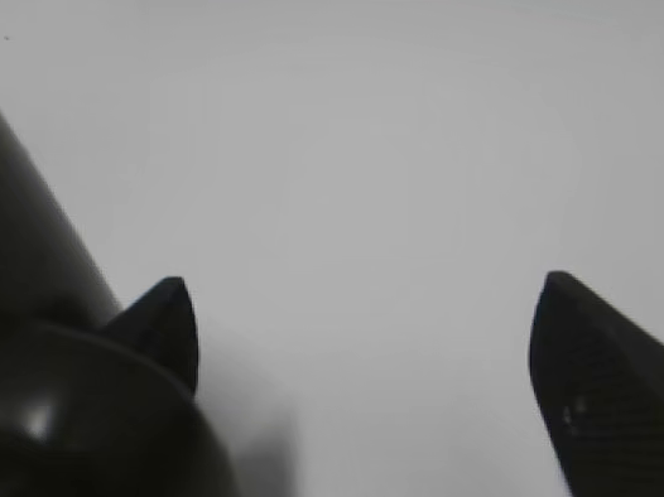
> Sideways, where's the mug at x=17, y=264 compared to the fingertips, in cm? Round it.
left by 5 centimeters
